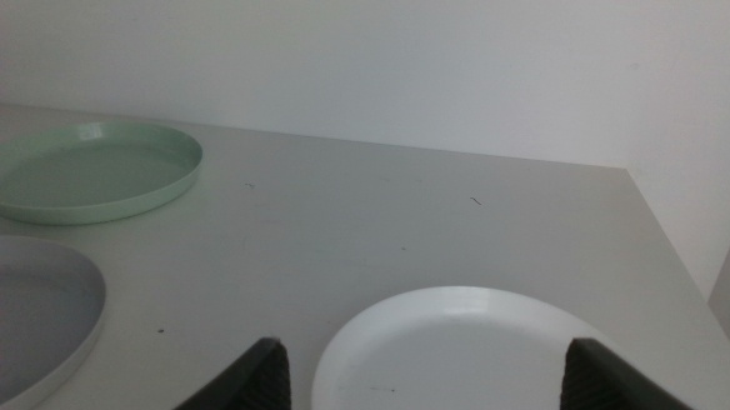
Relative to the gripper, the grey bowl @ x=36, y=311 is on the left.
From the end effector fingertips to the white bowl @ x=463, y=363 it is 244 mm.
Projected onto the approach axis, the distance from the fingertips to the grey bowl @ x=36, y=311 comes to 222 mm.
